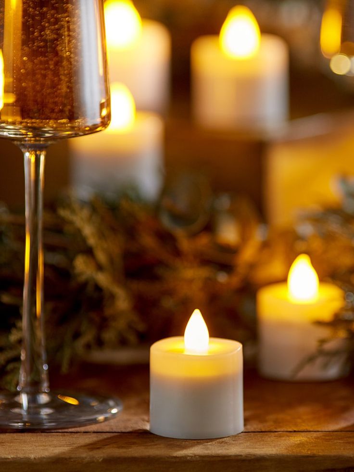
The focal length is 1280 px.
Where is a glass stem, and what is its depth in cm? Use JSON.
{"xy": [32, 285], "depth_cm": 52.2}
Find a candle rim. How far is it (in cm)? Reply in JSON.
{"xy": [196, 355], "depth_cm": 49.7}
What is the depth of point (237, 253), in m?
0.631
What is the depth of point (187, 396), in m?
0.495
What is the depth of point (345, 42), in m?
0.757
